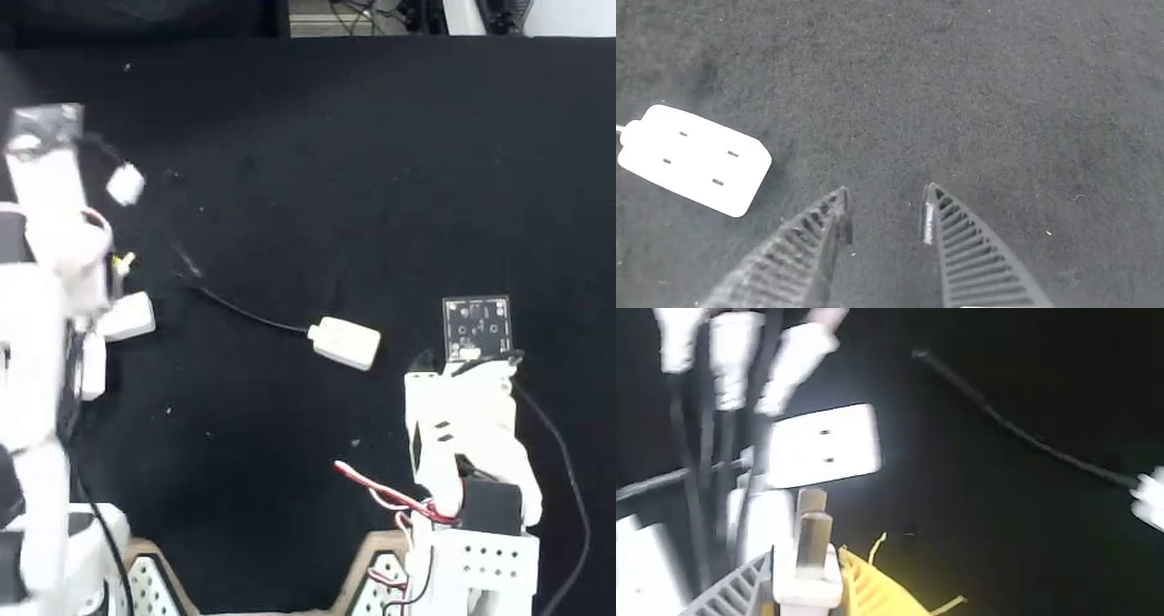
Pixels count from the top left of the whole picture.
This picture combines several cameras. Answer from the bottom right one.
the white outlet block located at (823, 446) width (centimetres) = 3
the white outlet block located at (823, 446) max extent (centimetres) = 5
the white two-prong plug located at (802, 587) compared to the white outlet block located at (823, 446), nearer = white two-prong plug
